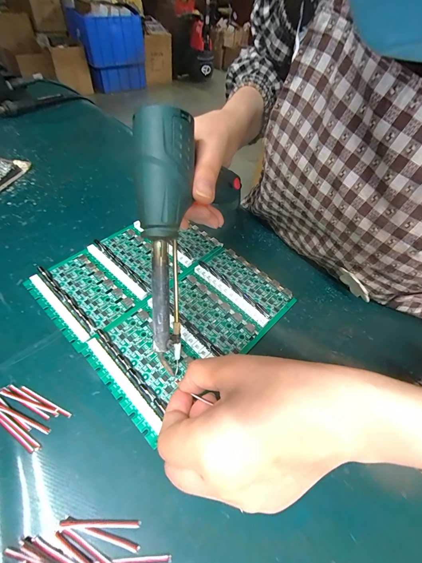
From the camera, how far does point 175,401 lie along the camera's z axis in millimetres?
189

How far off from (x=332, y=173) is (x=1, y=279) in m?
0.323

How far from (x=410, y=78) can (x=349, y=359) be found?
20.4cm

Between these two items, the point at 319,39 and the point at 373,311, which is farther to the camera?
the point at 373,311

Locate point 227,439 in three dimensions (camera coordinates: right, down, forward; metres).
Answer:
(0.008, 0.080, 0.131)

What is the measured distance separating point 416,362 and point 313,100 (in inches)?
9.35

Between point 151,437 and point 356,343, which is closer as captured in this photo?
point 151,437

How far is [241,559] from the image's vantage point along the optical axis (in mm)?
153

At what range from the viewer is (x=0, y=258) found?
0.283 meters

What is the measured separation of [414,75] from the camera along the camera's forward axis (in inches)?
5.49

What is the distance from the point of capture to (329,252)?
241 millimetres

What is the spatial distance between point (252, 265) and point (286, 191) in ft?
0.300

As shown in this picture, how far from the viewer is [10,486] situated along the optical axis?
0.545 ft

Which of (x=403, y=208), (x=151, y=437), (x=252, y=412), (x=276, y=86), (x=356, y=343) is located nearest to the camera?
(x=252, y=412)

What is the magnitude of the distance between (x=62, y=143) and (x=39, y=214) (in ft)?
0.628

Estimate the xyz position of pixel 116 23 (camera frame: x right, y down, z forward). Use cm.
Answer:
(-74.7, -204.1, 204.3)

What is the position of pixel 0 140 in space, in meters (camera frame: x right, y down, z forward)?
(-0.352, -0.235, 0.432)

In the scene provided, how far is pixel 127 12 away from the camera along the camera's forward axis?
2.009 m

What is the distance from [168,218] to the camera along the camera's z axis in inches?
6.99

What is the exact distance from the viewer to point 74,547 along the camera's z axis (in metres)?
0.152

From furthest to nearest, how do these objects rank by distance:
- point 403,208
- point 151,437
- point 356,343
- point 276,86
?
1. point 276,86
2. point 356,343
3. point 151,437
4. point 403,208

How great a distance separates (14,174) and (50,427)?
353mm

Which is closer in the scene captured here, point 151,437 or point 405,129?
point 405,129
